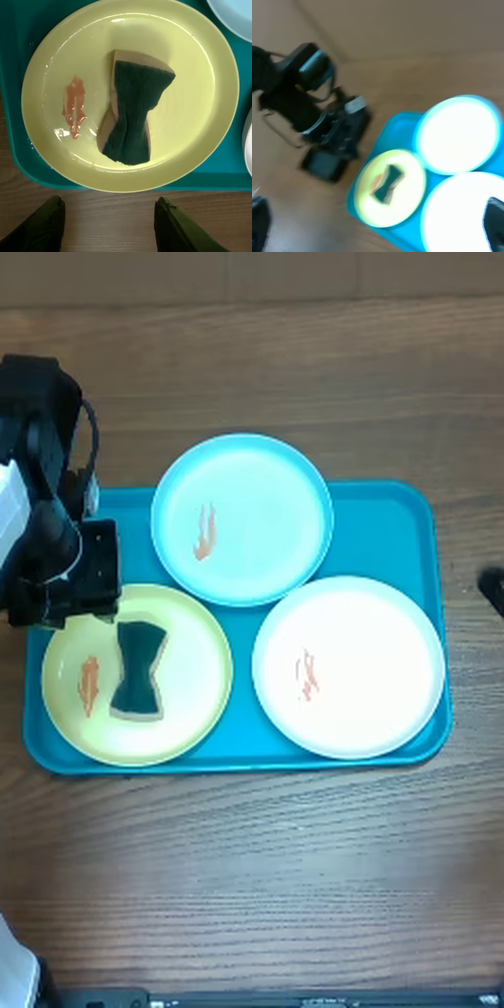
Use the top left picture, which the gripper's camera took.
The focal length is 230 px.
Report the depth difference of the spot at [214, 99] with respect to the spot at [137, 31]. About 3.7 cm further away.
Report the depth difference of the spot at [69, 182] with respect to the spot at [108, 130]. About 3.8 cm further away.
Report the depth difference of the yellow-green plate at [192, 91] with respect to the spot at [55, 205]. About 13.5 cm further away.
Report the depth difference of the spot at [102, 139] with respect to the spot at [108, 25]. About 4.0 cm further away.
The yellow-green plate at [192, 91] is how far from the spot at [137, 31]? About 7.6 cm, straight-line.
